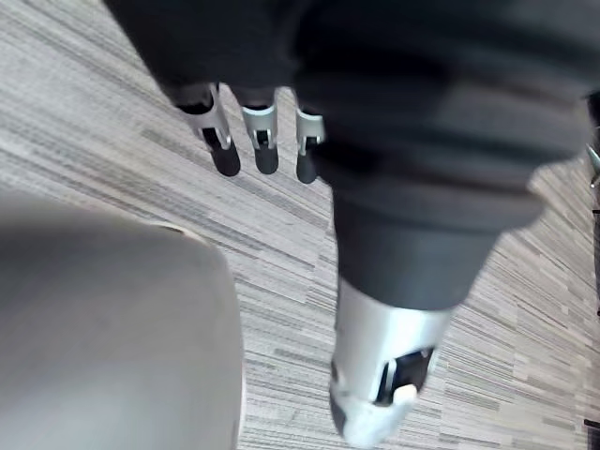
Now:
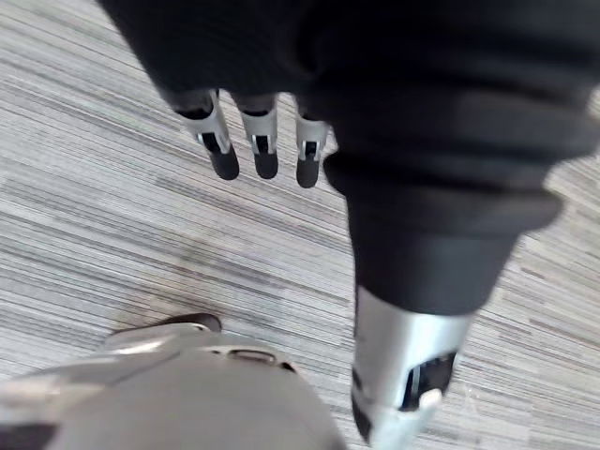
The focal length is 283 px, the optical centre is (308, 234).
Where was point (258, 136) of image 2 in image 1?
on the gripper
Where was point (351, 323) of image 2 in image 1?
[315, 285]
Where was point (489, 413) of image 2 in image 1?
hidden
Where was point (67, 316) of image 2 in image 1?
hidden
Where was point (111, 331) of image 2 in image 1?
hidden
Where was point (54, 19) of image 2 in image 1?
out of view
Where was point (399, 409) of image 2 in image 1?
on the gripper
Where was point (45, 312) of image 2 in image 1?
hidden
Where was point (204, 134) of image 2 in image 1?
on the gripper
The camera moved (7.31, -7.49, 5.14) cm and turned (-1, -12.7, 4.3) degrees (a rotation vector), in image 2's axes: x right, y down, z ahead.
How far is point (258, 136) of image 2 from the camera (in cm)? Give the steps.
Same point in image 1: it moves with the camera, so can't triangulate
Depth ≈ 15.6 cm
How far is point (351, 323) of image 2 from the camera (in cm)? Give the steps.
Same point in image 1: (315, 285)
Lens distortion: small
Without the rotation = (315, 285) rotated by (1, 12.7, -4.3) degrees = (383, 278)
Shift in y = 278 - 323 = -45 px
Pixels from centre = 278 - 234 = 44 px
Depth = (focal length · move down - pixels from centre · move ahead) / shift = (283 · (-7.49) - 44 · 5.14) / (-45) = (-2119.67 - 226.16) / (-45) = -2345.83 / (-45) = 52.1 cm
